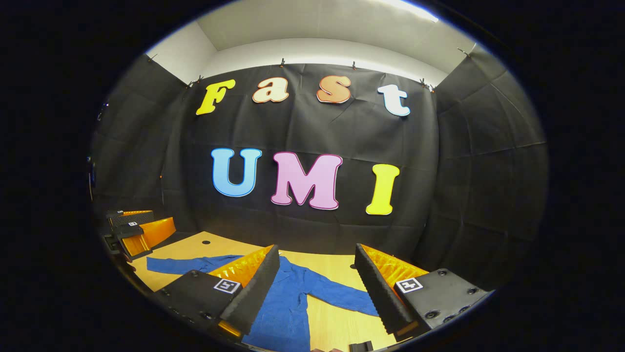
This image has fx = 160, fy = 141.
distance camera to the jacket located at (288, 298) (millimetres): 377
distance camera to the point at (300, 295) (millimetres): 408
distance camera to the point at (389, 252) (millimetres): 797
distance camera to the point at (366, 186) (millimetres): 779
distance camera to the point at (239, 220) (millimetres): 831
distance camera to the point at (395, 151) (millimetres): 765
